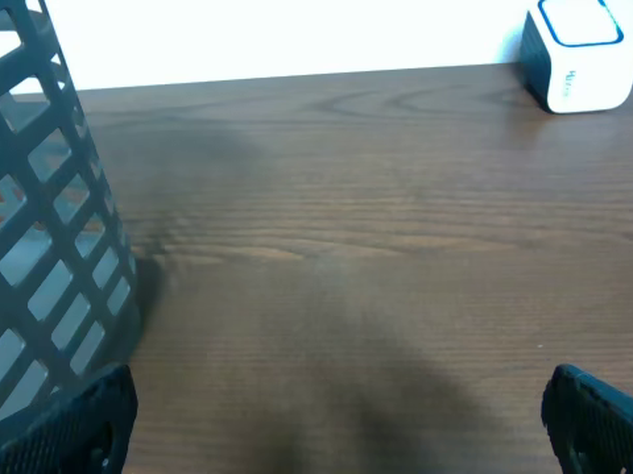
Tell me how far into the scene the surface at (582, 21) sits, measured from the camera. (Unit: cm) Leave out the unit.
42.3
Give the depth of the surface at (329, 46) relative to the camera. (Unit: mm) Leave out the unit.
540
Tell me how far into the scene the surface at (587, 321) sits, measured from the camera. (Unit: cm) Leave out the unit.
25.6
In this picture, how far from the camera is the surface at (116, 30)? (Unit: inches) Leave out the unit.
21.3
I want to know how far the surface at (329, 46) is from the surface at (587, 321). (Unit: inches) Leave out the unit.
17.2
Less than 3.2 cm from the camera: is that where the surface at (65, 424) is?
no
